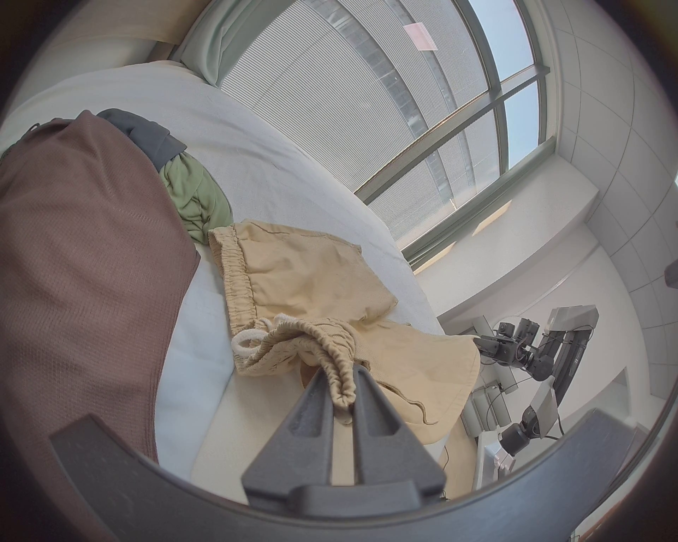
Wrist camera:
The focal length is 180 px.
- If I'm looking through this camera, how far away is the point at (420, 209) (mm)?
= 1792
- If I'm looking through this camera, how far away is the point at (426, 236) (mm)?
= 2019
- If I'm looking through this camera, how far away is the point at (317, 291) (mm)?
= 288
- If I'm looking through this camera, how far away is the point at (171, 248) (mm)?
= 135
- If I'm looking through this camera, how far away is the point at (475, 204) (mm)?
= 1727
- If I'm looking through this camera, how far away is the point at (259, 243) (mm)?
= 235
